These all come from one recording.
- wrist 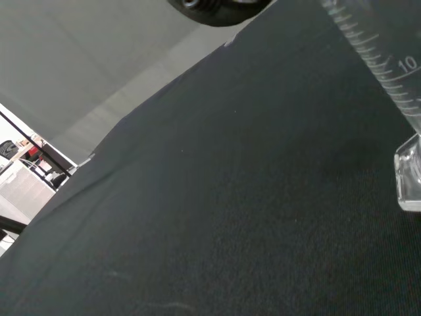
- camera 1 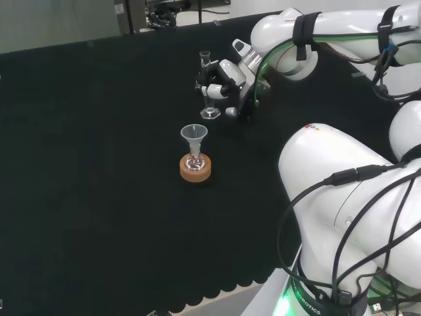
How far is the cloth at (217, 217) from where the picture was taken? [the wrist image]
237 millimetres
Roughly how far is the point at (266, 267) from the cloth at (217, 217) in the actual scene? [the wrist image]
68 millimetres
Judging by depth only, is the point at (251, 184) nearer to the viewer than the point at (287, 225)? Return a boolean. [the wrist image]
false
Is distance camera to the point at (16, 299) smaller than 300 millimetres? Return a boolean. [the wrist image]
false
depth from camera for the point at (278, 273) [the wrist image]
165 millimetres
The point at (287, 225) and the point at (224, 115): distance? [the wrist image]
213 millimetres
